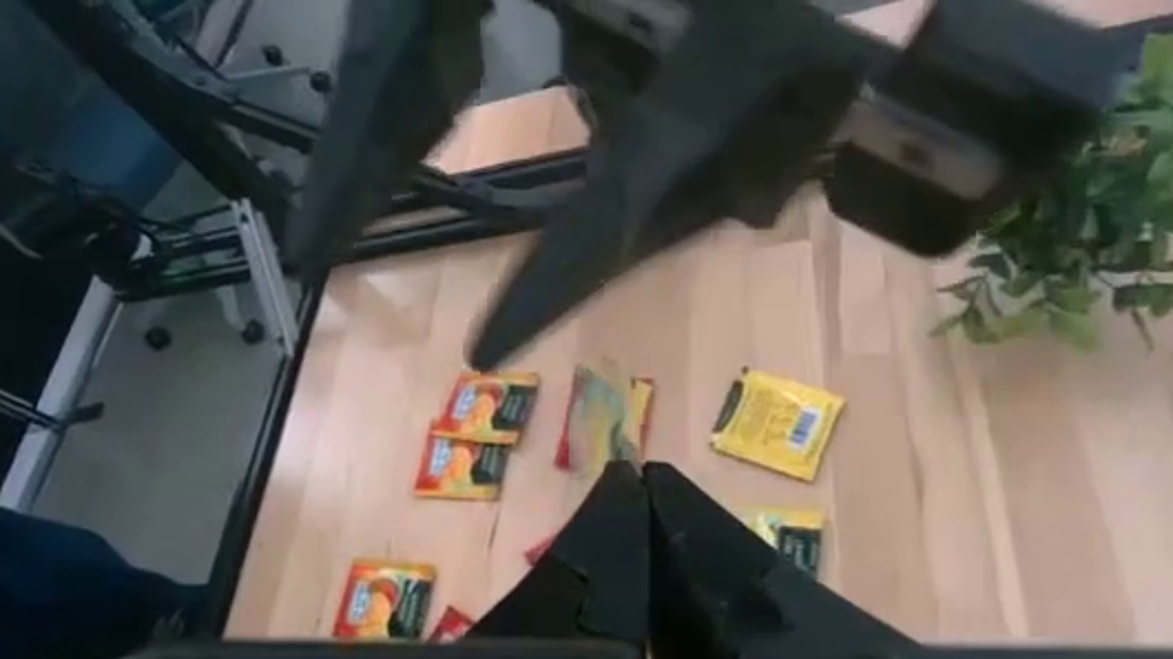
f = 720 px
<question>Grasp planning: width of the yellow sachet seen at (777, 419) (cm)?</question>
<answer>About 7.3 cm across.</answer>
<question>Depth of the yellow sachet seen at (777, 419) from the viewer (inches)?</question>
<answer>It's roughly 19.2 in from the lens.</answer>
